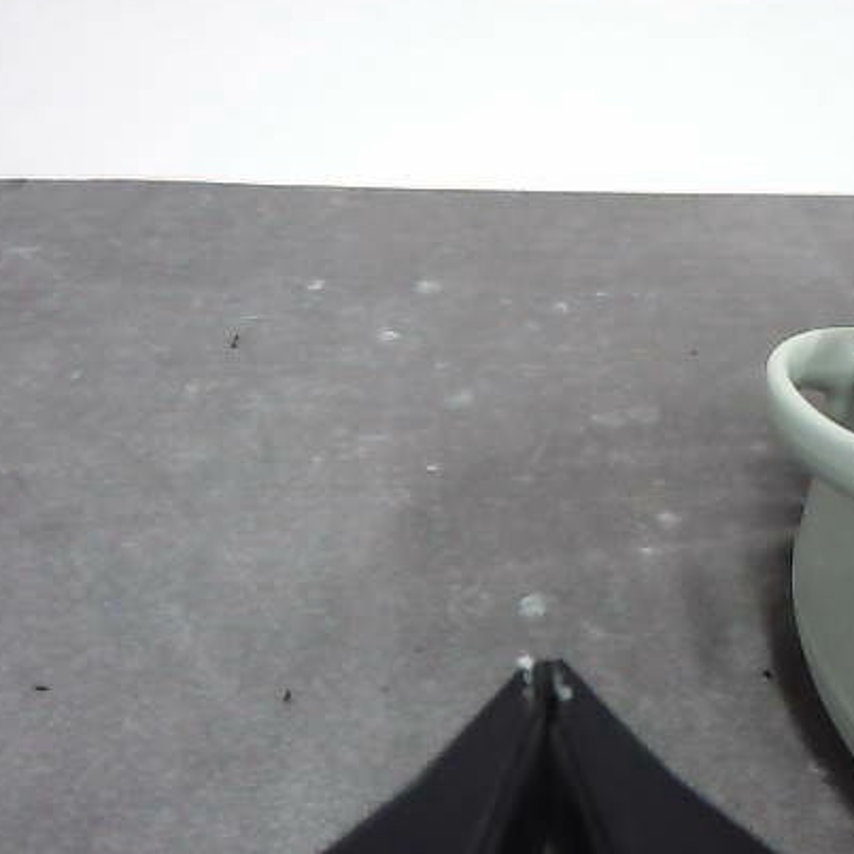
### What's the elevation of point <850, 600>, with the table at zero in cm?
Point <850, 600> is 6.1 cm above the table.

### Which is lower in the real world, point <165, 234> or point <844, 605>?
The one that's lower is point <165, 234>.

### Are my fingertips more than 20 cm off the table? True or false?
false

